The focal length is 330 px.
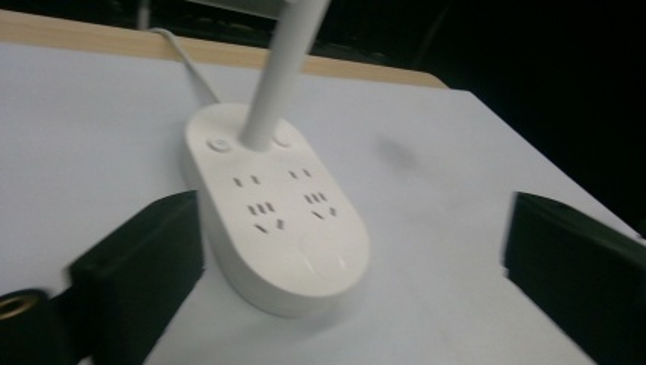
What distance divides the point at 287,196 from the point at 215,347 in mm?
99

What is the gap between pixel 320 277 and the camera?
19.4 cm

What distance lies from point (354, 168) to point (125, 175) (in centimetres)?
20.3

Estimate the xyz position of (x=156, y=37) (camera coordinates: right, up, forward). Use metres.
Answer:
(-0.198, 0.173, 0.389)

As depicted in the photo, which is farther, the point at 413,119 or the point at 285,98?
the point at 413,119

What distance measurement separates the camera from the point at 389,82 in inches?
23.21

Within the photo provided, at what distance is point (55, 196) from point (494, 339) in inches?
12.78

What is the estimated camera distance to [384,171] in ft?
1.179

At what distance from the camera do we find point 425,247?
0.303m

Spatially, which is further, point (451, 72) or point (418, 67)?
point (418, 67)

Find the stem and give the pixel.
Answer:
(278, 84)

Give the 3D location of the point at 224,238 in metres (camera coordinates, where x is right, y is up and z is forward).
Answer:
(-0.058, -0.032, 0.194)

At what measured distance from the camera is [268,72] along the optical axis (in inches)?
8.19

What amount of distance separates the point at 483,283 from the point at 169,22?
1961mm

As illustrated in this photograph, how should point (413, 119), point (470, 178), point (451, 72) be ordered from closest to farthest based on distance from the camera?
point (470, 178), point (413, 119), point (451, 72)

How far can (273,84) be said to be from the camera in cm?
21.1

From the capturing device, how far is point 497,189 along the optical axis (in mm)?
440

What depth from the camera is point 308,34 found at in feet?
0.627
